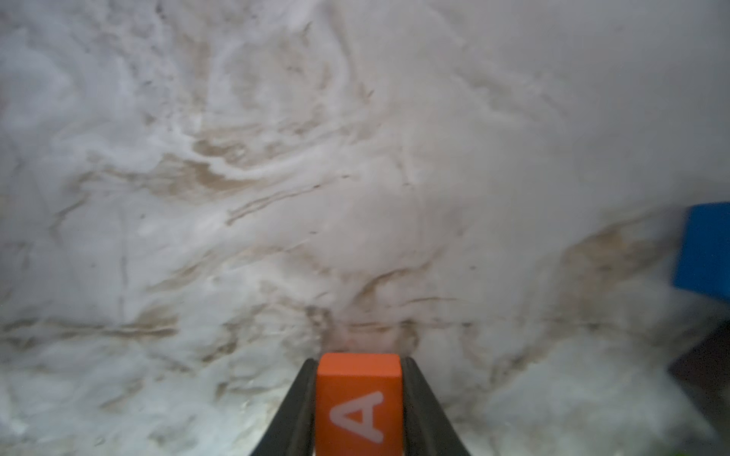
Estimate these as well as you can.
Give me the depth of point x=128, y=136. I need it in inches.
4.4
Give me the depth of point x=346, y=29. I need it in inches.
4.2
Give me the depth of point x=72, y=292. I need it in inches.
4.4
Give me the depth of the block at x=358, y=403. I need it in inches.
3.2
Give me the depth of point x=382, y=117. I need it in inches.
4.2
